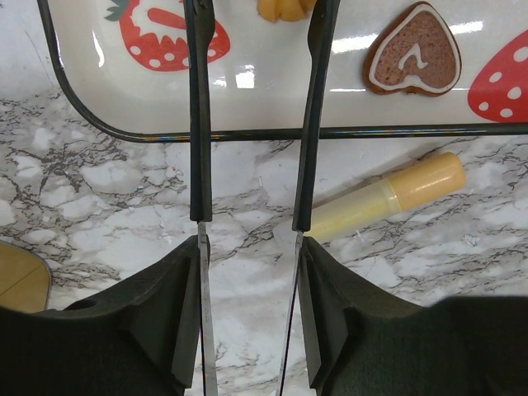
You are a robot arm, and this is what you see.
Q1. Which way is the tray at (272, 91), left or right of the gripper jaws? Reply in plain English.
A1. My answer: right.

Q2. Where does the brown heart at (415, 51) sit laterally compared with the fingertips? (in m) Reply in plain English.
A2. 0.084 m to the right.

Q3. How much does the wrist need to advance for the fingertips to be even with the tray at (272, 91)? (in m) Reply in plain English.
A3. 0.085 m ahead.

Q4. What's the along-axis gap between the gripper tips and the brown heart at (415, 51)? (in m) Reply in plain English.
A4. I'd say 0.084 m.

